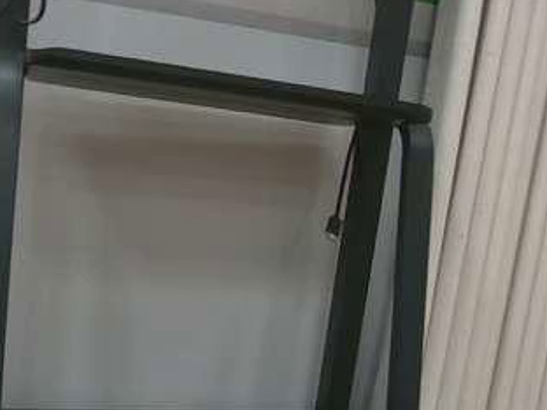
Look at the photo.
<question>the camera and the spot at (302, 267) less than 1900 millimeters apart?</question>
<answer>Yep.</answer>
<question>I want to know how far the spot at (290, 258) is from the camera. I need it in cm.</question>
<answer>Estimated at 113.1 centimeters.</answer>
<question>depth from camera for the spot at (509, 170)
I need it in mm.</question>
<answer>1062 millimeters, roughly.</answer>
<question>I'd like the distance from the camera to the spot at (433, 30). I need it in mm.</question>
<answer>The spot at (433, 30) sits about 1146 millimeters away.</answer>
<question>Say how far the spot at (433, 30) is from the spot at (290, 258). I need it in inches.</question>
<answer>Looks like 16.9 inches.</answer>
